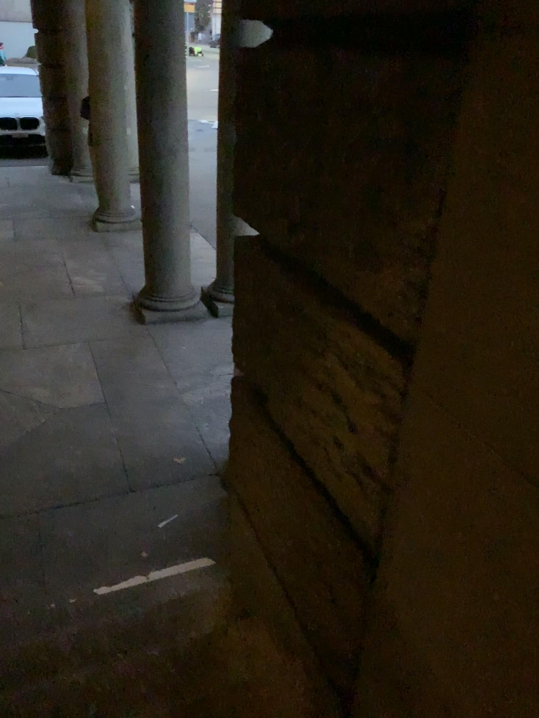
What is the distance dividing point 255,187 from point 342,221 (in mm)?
472

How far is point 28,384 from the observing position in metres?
4.26

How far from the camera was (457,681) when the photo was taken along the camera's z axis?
961mm

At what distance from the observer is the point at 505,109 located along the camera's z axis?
713 millimetres

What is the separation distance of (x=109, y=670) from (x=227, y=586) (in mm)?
581

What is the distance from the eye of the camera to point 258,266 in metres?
1.70

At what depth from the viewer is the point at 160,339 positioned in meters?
4.97

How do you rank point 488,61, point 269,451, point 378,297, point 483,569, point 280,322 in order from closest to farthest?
point 488,61, point 483,569, point 378,297, point 280,322, point 269,451

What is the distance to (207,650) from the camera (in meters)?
1.95

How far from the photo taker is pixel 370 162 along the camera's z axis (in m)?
1.07

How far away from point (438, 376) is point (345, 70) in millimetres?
615

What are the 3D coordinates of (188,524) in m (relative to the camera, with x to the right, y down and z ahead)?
(-0.41, 0.89, 3.05)

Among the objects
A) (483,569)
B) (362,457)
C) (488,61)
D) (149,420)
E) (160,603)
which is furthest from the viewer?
(149,420)

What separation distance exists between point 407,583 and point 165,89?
179 inches

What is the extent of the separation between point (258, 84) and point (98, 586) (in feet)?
6.97

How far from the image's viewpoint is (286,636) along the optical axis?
1901 mm

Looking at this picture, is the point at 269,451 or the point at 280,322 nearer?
the point at 280,322

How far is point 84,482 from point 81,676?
160 centimetres

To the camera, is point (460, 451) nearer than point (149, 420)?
Yes

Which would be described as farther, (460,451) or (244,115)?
(244,115)

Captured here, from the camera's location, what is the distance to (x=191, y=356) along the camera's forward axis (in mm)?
4723

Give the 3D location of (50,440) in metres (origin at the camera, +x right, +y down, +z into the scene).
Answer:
(-1.35, 0.55, 3.68)

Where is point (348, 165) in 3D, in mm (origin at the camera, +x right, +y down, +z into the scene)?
(154, -359, 1149)
